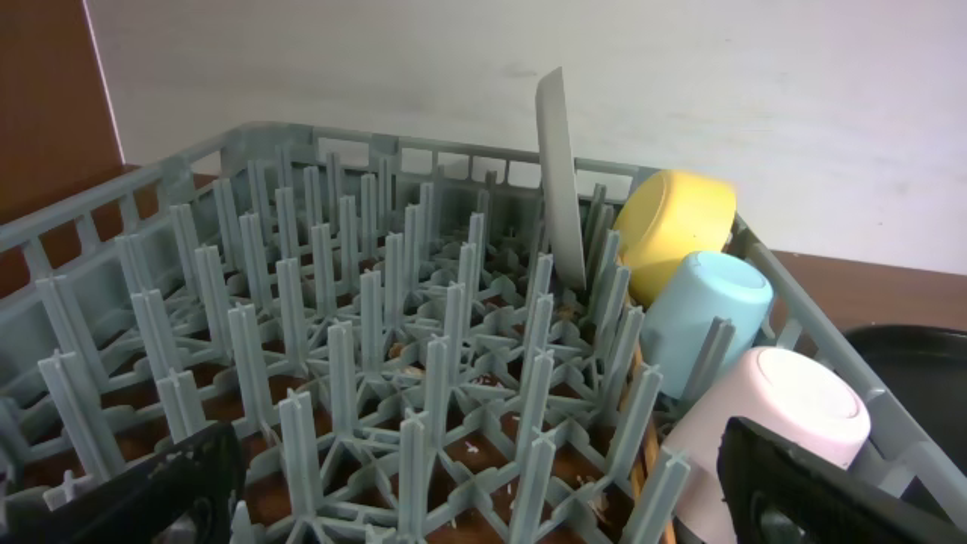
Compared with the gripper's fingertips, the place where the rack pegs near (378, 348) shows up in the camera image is higher.
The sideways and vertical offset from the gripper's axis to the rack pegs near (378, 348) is 6.9 cm left and 11.4 cm down.
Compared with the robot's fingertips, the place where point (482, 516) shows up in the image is lower.
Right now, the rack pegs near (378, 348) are 23.8 cm from the gripper tips.
